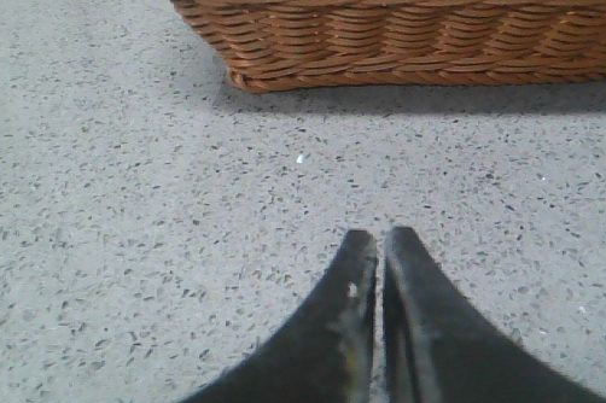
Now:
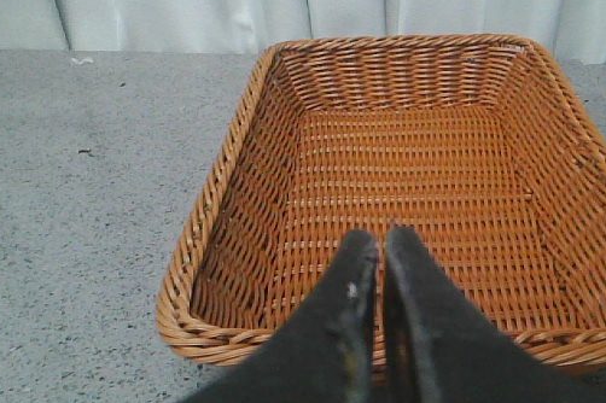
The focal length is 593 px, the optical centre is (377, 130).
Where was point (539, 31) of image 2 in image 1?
out of view
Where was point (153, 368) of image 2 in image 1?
[119, 74]
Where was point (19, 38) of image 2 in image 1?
out of view
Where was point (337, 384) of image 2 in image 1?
on the gripper
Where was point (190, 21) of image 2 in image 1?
out of view
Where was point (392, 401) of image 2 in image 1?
on the gripper
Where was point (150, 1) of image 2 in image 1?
out of view
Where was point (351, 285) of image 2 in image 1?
on the gripper
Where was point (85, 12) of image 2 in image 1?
out of view
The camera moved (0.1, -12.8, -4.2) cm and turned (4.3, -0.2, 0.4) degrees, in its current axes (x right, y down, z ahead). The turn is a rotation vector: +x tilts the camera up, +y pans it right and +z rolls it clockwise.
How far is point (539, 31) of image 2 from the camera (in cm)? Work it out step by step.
Match in image 1: out of view, so can't triangulate
Depth by eye ≈ 64.3 cm
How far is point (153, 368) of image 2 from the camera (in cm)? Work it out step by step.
Match in image 1: (119, 74)
Lens distortion: small
Without the rotation = (119, 74) rotated by (-4.3, 0.2, -0.4) degrees = (122, 121)
Parallax in y = 121 - 368 = -247 px
Pixels from centre = 121 - 130 = -9 px
Depth = (focal length * move down - pixels from centre * move ahead) / parallax = (593 * (-12.8) - (-9) * (-4.2)) / (-247) = (-7590.4 - 37.8) / (-247) = -7628.2 / (-247) = 30.9 cm
